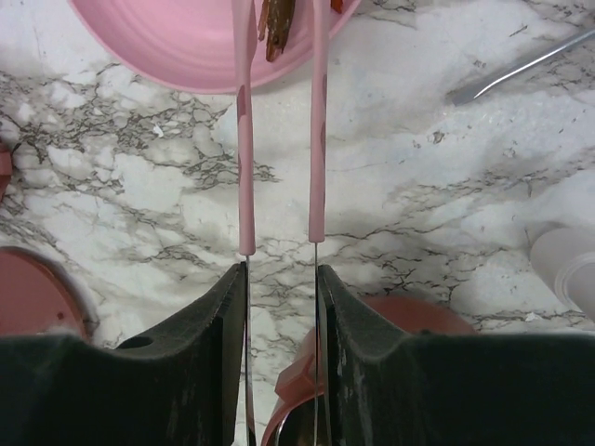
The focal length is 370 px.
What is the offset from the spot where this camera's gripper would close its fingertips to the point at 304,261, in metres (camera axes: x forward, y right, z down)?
(0.112, 0.009, 0.006)

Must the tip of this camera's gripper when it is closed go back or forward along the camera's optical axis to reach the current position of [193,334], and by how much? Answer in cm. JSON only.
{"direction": "back", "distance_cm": 7.1}

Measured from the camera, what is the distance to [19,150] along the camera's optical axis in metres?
0.285

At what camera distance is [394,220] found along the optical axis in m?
0.237

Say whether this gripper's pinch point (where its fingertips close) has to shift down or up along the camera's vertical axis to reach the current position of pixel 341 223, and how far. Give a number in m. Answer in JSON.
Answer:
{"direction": "up", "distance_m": 0.021}

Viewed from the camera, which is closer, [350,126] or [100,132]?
[350,126]

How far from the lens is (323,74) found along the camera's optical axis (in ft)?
0.429

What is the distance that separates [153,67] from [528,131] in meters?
0.222

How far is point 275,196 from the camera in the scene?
0.820 ft

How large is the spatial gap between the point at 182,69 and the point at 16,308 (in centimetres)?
28.4

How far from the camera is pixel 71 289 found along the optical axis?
0.319 m

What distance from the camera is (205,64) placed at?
22.3cm

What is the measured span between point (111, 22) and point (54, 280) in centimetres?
21.0

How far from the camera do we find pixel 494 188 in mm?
217

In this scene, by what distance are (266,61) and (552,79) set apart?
15.8cm

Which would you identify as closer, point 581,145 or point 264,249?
point 581,145

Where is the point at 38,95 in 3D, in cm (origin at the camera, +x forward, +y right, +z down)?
(26.6, -19.4, -9.6)

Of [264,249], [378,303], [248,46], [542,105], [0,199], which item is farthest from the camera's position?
[0,199]

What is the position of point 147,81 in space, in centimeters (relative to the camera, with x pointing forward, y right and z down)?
(24.4, -10.3, -9.8)

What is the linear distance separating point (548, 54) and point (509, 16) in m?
0.028

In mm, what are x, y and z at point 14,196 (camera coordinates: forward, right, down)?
(301, -239, -24)

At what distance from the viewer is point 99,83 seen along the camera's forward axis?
0.252 meters

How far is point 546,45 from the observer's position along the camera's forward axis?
19.0cm

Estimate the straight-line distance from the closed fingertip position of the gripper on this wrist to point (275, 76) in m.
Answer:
0.111

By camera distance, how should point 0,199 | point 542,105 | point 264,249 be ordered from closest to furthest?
point 542,105 < point 264,249 < point 0,199

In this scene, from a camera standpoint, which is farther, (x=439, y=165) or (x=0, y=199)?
(x=0, y=199)

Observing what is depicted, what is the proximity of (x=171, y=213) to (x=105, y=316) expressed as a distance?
0.127 m
